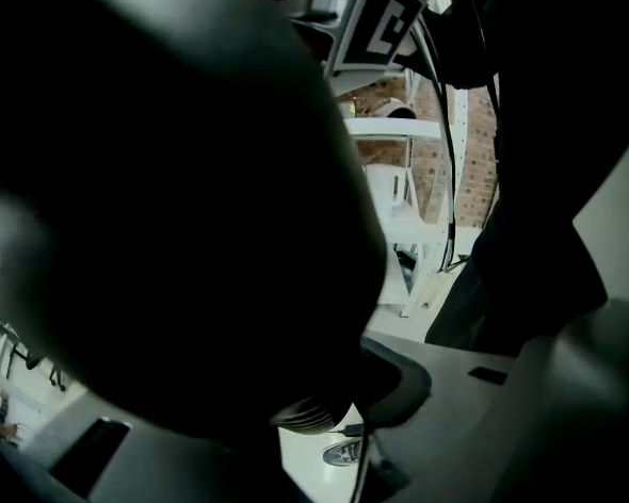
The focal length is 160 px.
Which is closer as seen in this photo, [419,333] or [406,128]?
[406,128]

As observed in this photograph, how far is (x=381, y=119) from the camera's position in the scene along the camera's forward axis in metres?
0.43

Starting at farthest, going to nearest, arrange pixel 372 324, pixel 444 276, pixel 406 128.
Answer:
pixel 372 324
pixel 444 276
pixel 406 128

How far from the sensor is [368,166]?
0.68 metres

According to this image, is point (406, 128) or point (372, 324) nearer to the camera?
point (406, 128)

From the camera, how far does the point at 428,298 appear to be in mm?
929

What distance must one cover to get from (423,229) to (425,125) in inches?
16.60

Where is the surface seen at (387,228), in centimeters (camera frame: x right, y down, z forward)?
(32.2, -10.1, 68.0)

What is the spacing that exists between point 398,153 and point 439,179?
0.40 meters

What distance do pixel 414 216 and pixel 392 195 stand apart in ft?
0.65

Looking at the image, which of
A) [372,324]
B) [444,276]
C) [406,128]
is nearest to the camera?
[406,128]

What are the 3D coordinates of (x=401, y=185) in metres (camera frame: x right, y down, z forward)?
(0.373, -0.280, 0.622)

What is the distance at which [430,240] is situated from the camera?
0.62 m

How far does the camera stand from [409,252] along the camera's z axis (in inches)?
52.62

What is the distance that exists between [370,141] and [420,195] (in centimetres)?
57.8

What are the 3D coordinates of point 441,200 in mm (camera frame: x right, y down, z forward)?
(1046, -411, 1108)

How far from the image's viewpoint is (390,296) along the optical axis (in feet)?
2.94

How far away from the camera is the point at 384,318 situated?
38.19 inches

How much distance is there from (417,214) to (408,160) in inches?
17.74

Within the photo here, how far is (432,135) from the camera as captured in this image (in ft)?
1.34

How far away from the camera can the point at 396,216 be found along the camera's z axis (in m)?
0.77

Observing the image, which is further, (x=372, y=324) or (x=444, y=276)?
(x=372, y=324)

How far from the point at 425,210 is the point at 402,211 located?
59.4 cm
